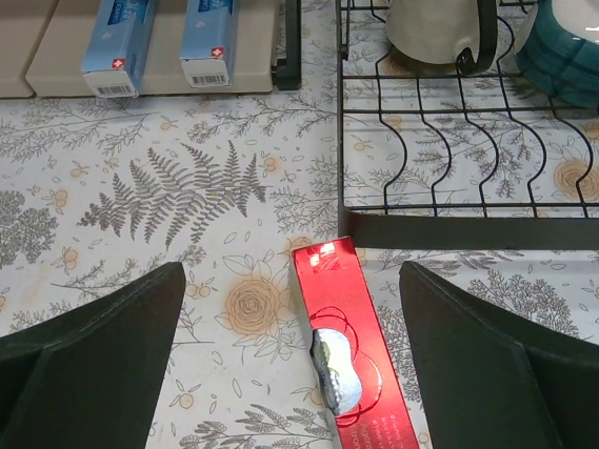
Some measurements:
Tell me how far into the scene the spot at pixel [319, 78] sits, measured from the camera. Approximately 0.392 m.
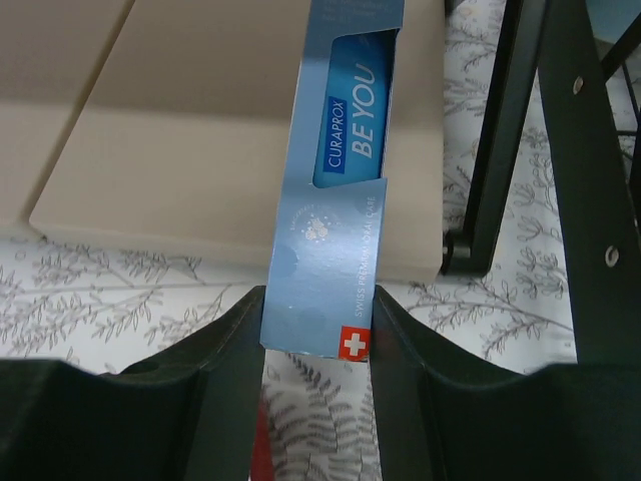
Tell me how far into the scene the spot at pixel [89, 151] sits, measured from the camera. Approximately 0.237 m.
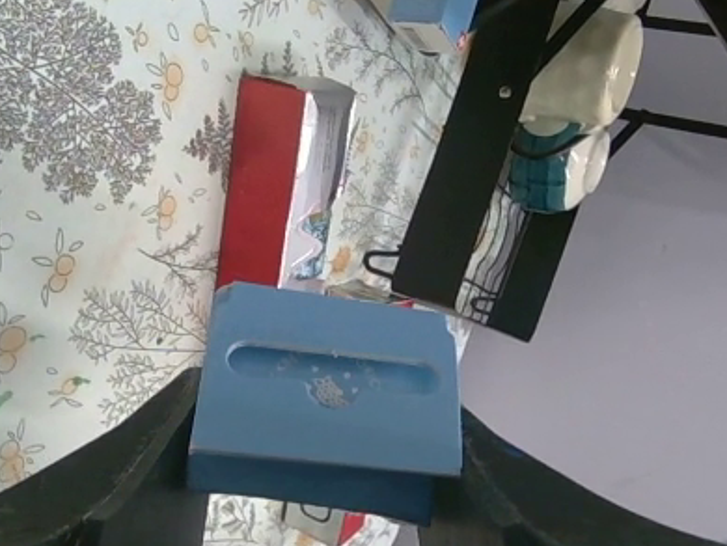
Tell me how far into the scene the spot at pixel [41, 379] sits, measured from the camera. Approximately 0.301 m.
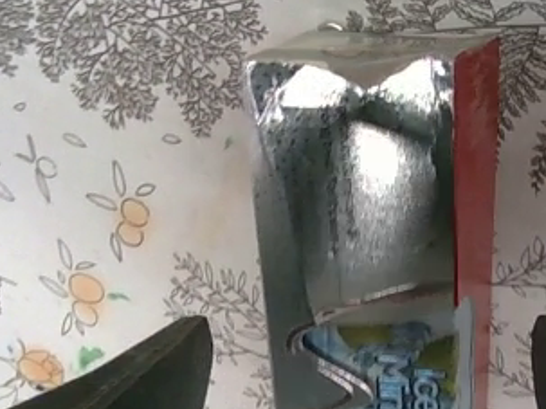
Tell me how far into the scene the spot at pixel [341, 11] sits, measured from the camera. Approximately 0.179 m.
